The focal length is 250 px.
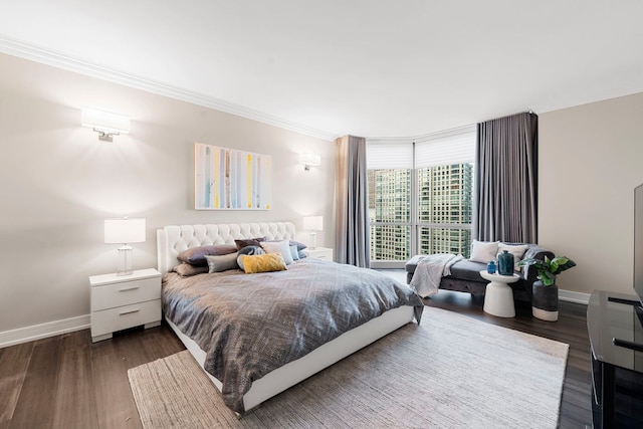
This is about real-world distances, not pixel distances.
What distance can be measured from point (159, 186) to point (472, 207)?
195 inches

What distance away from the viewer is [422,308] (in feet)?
9.43

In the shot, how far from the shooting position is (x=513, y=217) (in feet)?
13.3

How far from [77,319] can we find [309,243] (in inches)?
125

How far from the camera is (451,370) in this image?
204cm

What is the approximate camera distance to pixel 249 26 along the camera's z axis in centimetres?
217

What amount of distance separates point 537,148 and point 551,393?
3.55 meters

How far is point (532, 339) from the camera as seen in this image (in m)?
2.53

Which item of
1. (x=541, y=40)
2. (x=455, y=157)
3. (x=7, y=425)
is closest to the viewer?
(x=7, y=425)

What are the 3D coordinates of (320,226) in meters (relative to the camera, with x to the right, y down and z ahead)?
(-0.01, 0.22, 4.57)

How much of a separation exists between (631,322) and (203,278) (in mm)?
3370

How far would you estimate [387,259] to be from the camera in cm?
578

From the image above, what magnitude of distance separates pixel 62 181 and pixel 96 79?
3.86 ft

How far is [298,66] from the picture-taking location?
2.77m

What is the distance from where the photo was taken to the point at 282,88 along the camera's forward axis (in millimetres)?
3279

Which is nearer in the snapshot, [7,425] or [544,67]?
[7,425]

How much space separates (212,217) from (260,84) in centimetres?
191

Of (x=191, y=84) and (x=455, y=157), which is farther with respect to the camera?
(x=455, y=157)

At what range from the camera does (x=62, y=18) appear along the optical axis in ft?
6.91

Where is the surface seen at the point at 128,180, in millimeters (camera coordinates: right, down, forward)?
(-2277, -402, 2982)

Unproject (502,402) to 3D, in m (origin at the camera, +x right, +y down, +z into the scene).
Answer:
(1.21, 1.25, 1.69)

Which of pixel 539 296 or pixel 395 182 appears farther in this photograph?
pixel 395 182

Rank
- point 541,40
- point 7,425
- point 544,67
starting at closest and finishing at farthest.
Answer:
1. point 7,425
2. point 541,40
3. point 544,67
